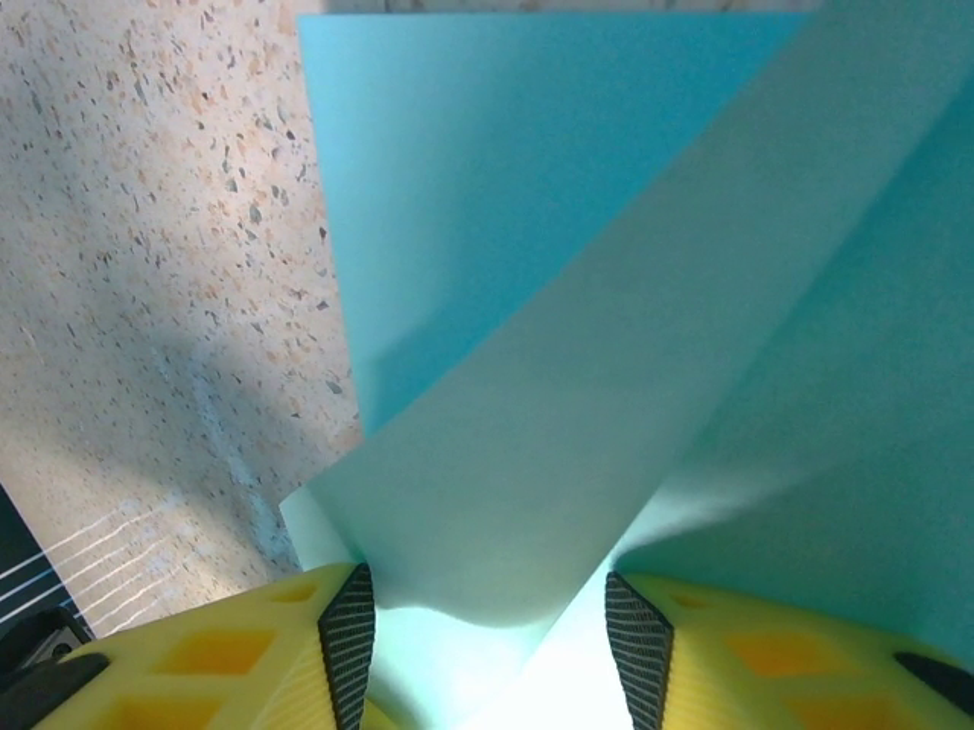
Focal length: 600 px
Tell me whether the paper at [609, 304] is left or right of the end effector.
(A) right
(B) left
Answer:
A
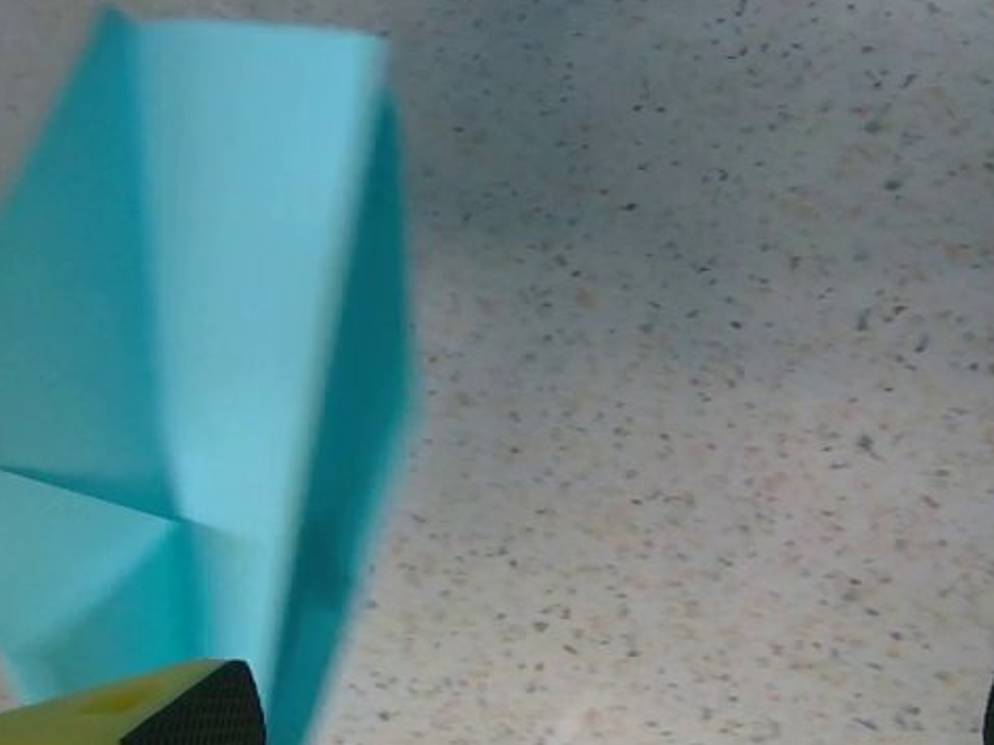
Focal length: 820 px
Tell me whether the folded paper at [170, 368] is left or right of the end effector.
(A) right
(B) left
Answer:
B
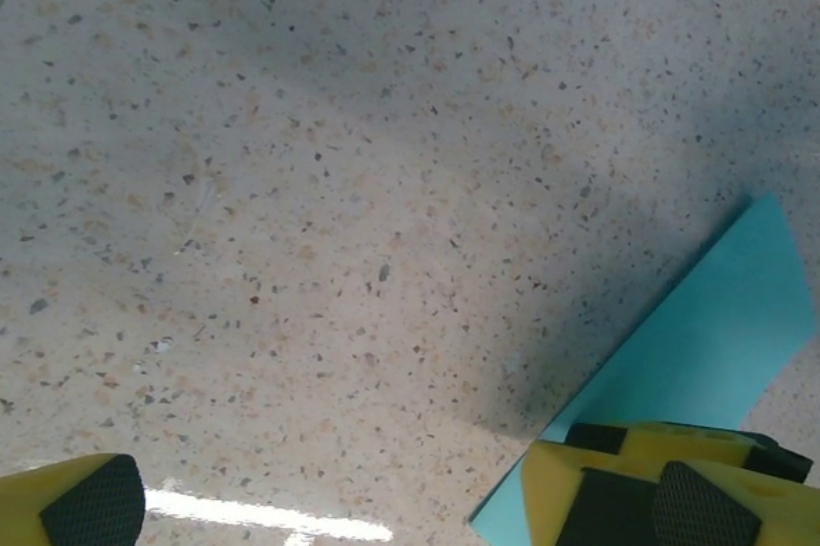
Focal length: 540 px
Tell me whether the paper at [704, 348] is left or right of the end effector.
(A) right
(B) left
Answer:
A
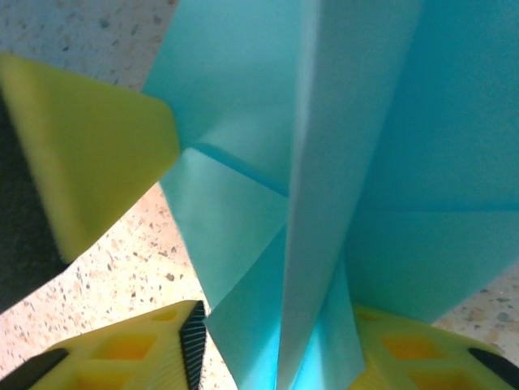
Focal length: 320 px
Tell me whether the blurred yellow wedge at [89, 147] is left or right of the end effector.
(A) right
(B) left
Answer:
B
